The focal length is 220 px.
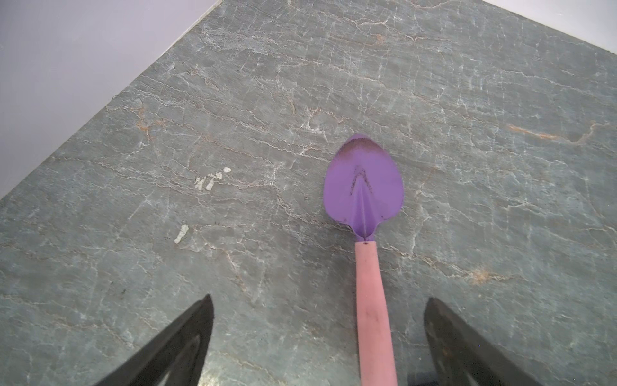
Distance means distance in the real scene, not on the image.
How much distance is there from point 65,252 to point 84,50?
201mm

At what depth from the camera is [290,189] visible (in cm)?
21.6

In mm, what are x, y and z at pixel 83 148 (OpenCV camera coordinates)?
(-239, -40, 227)

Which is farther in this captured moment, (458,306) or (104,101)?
(104,101)

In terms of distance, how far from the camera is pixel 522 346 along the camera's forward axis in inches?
6.99

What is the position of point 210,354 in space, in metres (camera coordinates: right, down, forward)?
(-0.080, 0.121, 0.171)

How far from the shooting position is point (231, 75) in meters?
0.264

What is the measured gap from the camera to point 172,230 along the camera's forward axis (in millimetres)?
201

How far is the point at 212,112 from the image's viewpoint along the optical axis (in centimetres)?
24.5

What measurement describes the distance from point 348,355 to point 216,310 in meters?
0.113

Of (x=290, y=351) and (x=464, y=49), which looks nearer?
(x=290, y=351)

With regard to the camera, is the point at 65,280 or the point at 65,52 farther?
the point at 65,52

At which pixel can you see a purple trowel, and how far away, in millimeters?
(364, 187), 191 millimeters

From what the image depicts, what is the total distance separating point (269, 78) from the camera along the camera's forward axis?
26.3cm

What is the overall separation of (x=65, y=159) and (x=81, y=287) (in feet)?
0.416

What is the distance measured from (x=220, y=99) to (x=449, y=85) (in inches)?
10.89

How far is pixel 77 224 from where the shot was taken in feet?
0.660

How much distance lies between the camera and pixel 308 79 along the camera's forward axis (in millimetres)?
264
